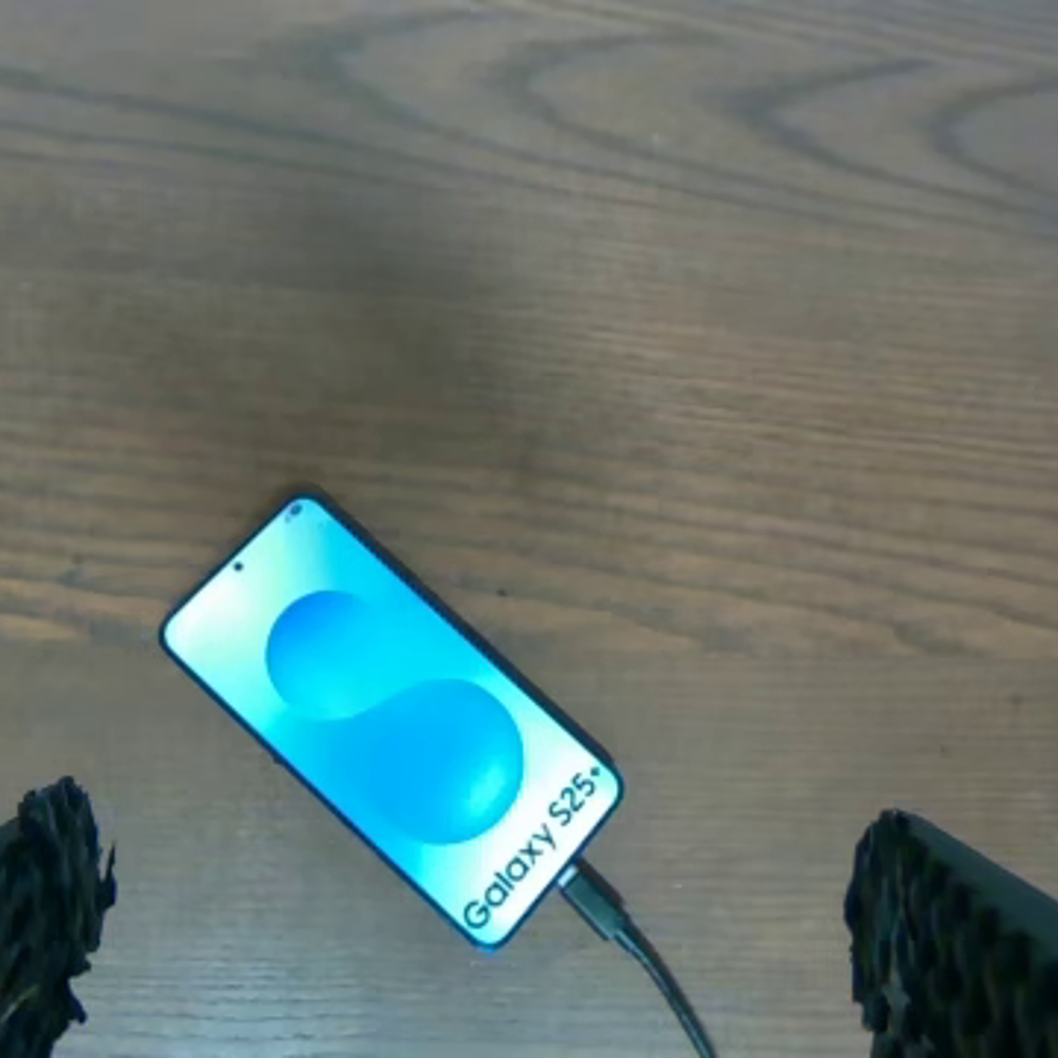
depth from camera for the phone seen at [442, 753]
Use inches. 13 in
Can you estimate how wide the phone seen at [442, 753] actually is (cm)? 7 cm
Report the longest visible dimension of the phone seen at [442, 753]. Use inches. 6 in
